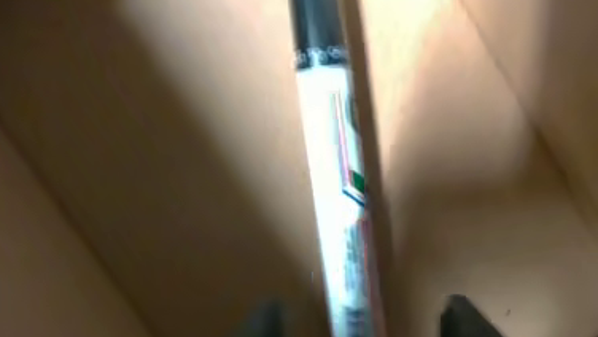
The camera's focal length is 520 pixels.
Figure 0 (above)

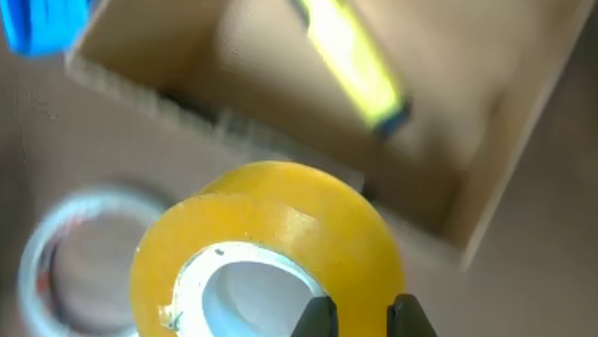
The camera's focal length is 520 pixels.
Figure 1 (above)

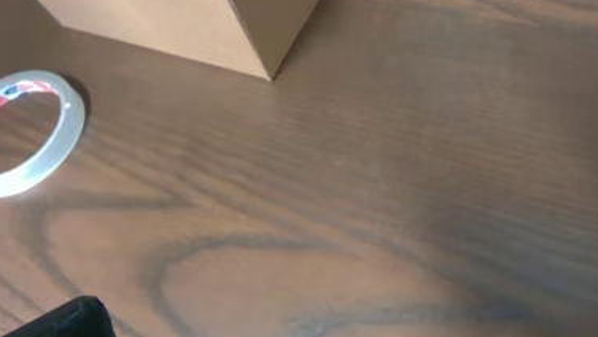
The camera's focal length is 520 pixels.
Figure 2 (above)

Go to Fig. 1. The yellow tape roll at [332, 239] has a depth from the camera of 0.099m.
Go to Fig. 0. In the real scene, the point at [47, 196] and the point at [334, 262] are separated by 0.083m, point to point.
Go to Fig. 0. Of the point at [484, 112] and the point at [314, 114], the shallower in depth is the point at [314, 114].
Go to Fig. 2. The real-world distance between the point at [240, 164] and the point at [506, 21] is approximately 0.193m.
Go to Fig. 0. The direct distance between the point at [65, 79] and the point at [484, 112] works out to 0.120m.
